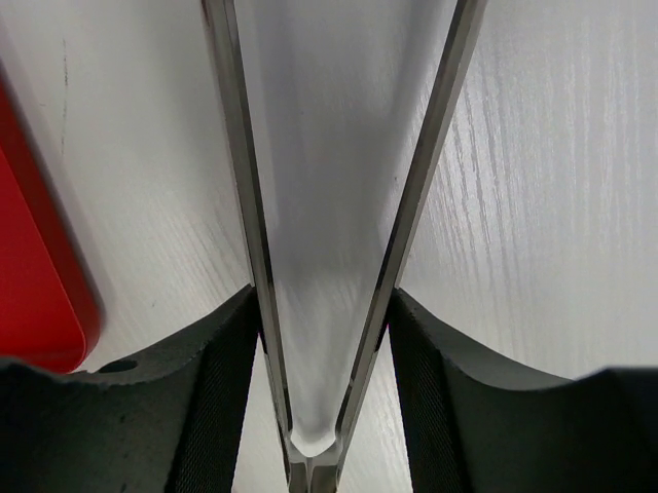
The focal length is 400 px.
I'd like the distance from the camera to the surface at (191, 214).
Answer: 0.143 m.
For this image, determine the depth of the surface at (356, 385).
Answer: 0.171 m.
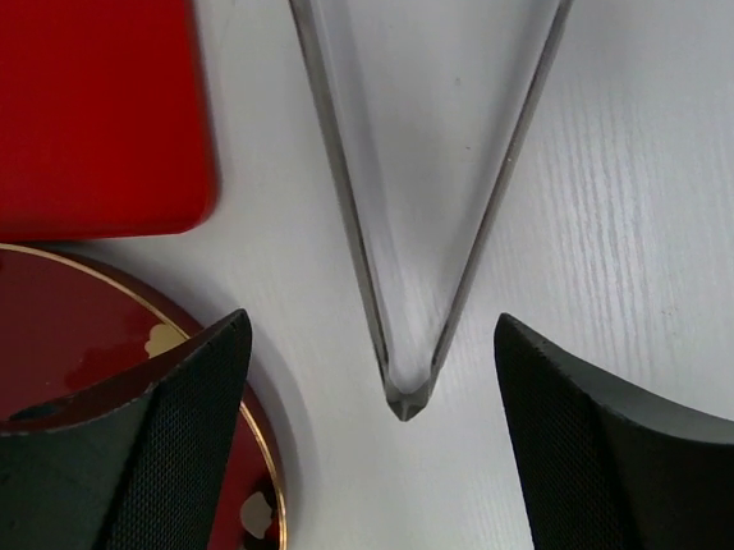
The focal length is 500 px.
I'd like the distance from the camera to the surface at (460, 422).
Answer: 0.269 m.
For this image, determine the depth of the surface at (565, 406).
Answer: 0.092 m.
